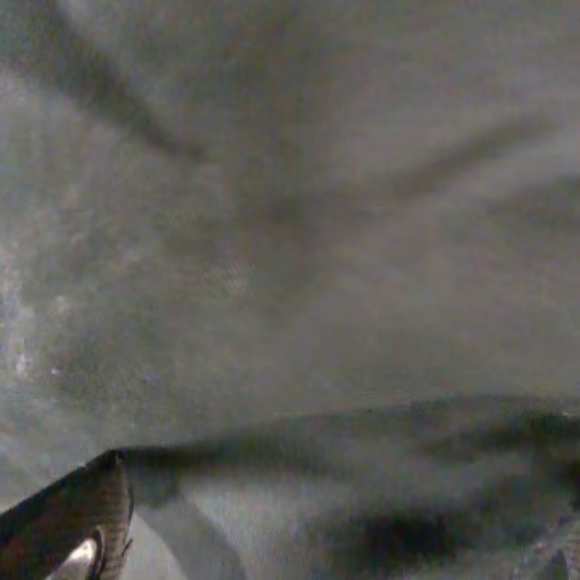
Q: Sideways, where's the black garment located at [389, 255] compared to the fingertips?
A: 0.6 cm right, roughly.
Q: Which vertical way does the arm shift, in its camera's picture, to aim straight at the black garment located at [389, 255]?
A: Direction: up.
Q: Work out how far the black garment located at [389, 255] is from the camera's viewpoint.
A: 9.0 cm, roughly.
